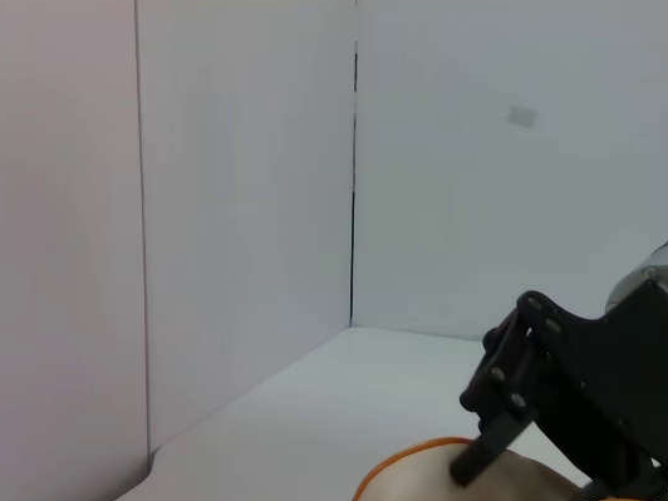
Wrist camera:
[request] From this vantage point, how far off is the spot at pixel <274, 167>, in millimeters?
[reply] 768mm
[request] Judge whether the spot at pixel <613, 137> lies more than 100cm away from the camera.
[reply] no
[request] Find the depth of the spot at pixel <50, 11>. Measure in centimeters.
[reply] 47.9cm
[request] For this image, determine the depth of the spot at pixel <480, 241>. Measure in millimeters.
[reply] 905mm
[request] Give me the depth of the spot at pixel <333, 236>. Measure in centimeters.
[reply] 91.5cm
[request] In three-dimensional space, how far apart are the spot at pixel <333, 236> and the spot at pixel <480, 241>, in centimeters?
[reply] 17.5cm
